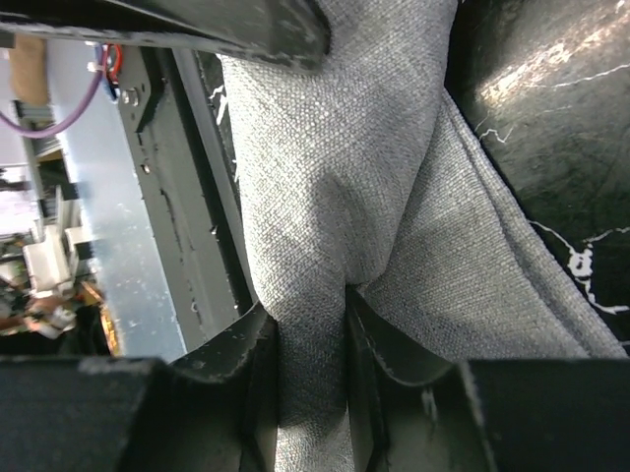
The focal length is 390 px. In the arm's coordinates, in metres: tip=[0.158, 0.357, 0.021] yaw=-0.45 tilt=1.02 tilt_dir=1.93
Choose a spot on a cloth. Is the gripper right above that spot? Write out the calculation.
Cloth: pixel (372, 191)
Where the gripper would land: (340, 282)
Offset right in the picture ≈ 0.038 m
Offset up in the picture ≈ 0.043 m
Picture right, in the arm's axes = (cos(yaw), sin(yaw)) = (cos(-0.45), sin(-0.45)) = (0.900, -0.435)
Picture up, in the arm's axes = (-sin(yaw), cos(yaw)) = (0.435, 0.900)
Move = offset right × picture right + offset up × picture up = 0.038 × (0.900, -0.435) + 0.043 × (0.435, 0.900) = (0.053, 0.022) m
Target = tip + move = (0.158, 0.357) + (0.053, 0.022) = (0.211, 0.379) m
Length of the move = √(0.053² + 0.022²) = 0.057 m
Lined up (within 0.02 m)? 0.057 ≥ 0.02, so no
